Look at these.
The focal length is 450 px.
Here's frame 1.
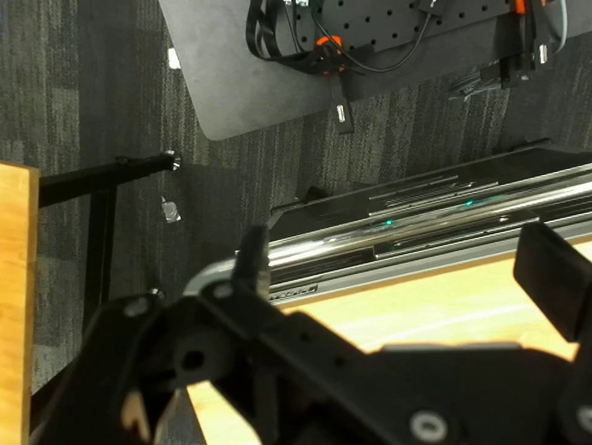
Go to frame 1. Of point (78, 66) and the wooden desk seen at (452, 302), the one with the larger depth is point (78, 66).
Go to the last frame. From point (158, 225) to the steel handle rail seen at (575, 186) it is 1.2 m.
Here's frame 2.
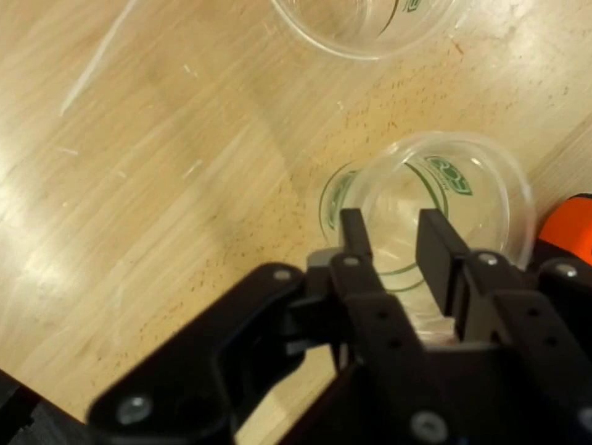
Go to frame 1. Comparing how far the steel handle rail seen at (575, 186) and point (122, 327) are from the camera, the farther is the steel handle rail seen at (575, 186).
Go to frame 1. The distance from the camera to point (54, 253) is 1.5 m.
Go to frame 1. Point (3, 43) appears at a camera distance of 1.4 m.
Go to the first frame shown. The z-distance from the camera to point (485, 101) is 1.2 m.
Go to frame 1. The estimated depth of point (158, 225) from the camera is 1.5 m.
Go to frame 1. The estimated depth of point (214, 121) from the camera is 0.6 m.
